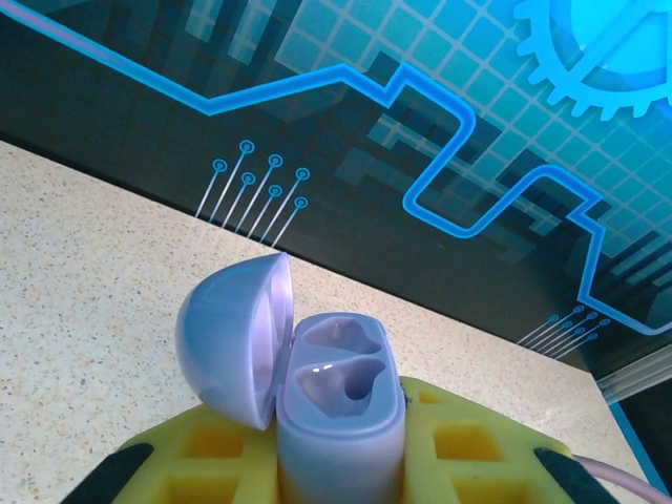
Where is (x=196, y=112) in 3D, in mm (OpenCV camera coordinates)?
(-153, -153, 448)

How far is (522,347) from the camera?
0.77 metres

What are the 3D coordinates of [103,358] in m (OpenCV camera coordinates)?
(-0.208, 0.096, 0.362)

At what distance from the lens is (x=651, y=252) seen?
0.61 m

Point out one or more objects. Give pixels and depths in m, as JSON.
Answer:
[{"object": "lavender charging case", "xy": [338, 421], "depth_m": 0.062}]

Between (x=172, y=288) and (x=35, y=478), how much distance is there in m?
0.20

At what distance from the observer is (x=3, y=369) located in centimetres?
31.8

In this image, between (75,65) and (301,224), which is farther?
(301,224)

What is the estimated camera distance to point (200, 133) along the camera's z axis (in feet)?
1.52

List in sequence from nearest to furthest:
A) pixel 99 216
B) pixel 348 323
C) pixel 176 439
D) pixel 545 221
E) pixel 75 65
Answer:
pixel 176 439 → pixel 348 323 → pixel 75 65 → pixel 99 216 → pixel 545 221

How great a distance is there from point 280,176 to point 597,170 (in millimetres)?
401

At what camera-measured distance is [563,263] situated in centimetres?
62.4

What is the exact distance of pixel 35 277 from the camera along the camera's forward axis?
0.38m

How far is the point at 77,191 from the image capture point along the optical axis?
462mm

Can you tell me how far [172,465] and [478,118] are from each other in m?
0.48

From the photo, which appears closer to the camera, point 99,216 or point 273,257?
point 273,257

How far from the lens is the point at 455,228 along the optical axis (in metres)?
0.57
